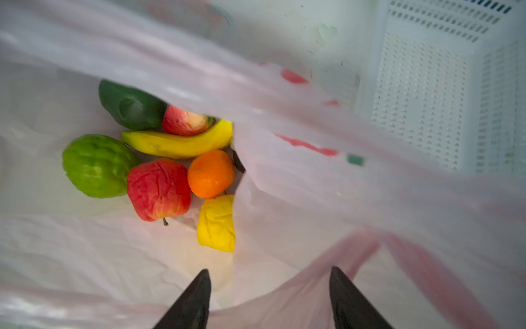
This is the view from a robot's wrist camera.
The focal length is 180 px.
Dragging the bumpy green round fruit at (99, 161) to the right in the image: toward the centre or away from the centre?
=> Toward the centre.
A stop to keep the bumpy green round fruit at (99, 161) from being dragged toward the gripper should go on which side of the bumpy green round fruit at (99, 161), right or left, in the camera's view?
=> Right.
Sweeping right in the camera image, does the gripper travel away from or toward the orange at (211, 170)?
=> Away from.
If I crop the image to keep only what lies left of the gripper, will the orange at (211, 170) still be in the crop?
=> Yes.
